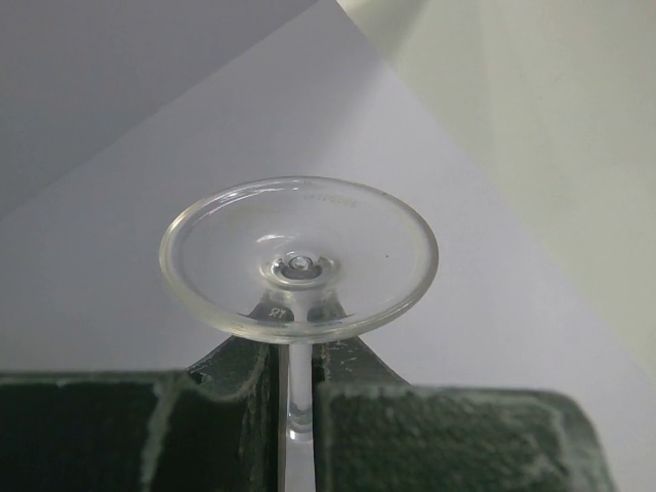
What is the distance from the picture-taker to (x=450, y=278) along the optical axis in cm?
65.5

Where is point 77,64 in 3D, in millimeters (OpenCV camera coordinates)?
(-324, -235, 566)

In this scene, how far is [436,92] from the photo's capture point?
0.80m

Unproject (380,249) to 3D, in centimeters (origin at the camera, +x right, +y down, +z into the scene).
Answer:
(1.3, 0.1, 11.0)

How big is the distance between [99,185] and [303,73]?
37.0 cm

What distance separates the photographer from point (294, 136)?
697 mm

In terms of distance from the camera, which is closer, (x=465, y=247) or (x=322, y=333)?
(x=322, y=333)

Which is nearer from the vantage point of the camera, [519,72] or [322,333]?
[322,333]

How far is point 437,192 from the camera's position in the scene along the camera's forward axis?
0.69 m

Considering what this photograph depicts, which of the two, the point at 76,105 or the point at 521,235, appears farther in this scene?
the point at 521,235

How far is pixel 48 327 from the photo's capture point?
2.076ft

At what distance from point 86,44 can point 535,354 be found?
2.415 feet

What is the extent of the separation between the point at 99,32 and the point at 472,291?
2.004ft

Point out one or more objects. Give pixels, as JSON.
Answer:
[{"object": "wine glass", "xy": [298, 256]}]

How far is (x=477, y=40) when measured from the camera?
0.83 metres

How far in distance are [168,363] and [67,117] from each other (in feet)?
1.23

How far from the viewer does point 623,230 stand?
75.0cm

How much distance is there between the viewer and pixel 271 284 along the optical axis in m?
0.10
